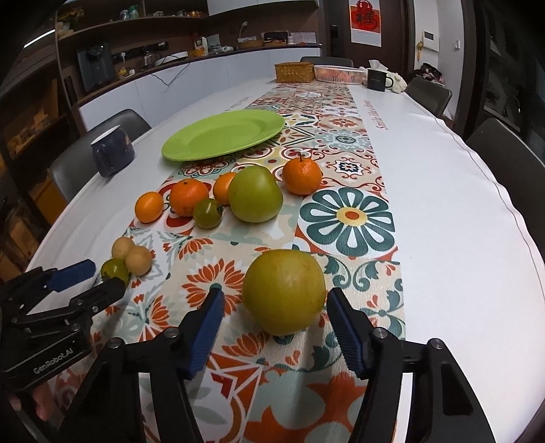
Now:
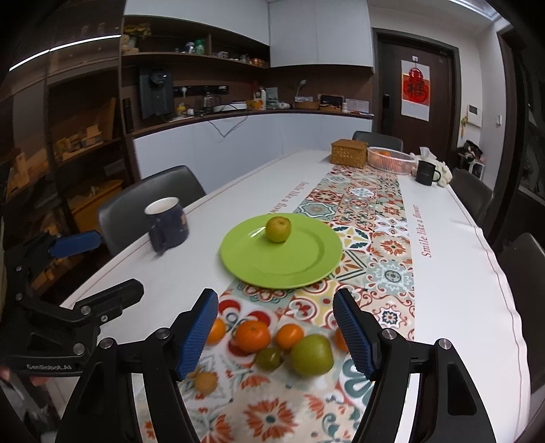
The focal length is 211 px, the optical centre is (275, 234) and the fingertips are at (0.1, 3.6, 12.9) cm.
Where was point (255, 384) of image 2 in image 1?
[195, 249]
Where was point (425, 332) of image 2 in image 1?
[396, 186]
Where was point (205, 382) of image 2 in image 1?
[138, 257]
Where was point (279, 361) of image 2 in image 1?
[218, 211]
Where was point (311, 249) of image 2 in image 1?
[252, 129]
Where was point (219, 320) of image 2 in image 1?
[156, 196]
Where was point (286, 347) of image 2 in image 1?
[225, 196]
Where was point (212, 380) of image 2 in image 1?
[148, 257]
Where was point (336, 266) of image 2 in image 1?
[280, 137]
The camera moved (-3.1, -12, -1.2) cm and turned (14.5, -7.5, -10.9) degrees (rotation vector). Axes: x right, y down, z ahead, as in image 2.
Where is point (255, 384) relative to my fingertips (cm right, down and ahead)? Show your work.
In image 1: (195, 249)
Lens distortion: too large to triangulate
Depth by eye ≈ 19.1 cm
Right of the camera ≈ -2.2 cm
Down from the camera ≈ 16.7 cm
Offset = (right, down, depth) - fingertips = (-2.2, 16.7, 19.1) - (0.1, 3.6, 12.9) = (-2.3, 13.1, 6.2) cm
Between the fingers? no
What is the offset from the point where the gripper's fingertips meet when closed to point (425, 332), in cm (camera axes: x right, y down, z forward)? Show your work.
In image 1: (396, 186)
Lens distortion: too large to triangulate
Depth by eye ≈ 21.9 cm
Right of the camera ≈ 21.3 cm
Down from the camera ≈ 14.0 cm
Offset = (right, down, depth) - fingertips = (21.3, 14.0, 21.9) - (0.1, 3.6, 12.9) = (21.2, 10.4, 9.0) cm
Between the fingers? no
